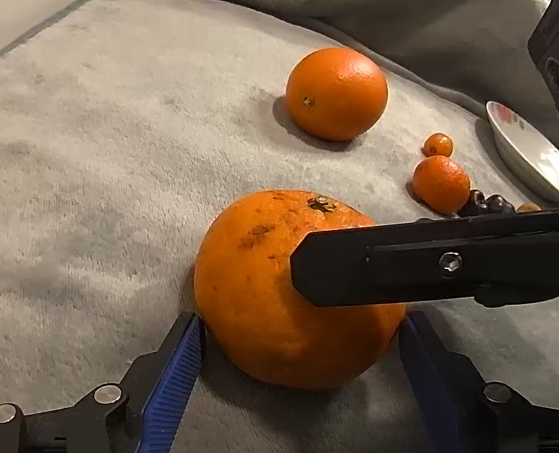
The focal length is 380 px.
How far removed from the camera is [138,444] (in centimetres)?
6.4

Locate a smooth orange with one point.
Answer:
(337,93)

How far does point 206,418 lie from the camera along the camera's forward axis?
109 millimetres

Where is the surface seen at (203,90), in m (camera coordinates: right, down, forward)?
(-0.049, -0.086, 0.228)

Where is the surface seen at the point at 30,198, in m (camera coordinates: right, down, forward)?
(-0.102, -0.011, 0.131)

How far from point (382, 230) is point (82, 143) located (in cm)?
14.6

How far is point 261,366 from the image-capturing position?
0.103 m

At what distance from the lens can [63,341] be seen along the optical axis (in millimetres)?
105

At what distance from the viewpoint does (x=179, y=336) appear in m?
0.102

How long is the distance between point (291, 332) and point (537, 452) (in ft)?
0.221

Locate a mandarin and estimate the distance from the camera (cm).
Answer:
[440,184], 22.6 cm

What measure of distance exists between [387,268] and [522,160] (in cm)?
33.6

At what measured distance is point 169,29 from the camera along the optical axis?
10.67 inches

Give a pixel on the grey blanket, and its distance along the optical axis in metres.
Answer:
[49, 131], 0.156 metres

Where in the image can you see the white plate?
[525,156]

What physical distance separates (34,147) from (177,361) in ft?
0.407

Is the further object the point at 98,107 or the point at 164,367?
the point at 98,107

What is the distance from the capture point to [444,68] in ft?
1.356

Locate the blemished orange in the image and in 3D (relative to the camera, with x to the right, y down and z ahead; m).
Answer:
[290,292], at (0.003, 0.017, 0.099)

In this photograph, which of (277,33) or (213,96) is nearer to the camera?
(213,96)

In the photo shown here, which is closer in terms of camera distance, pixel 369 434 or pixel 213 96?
pixel 369 434

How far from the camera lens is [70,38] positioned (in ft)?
0.713

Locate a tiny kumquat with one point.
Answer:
(439, 145)
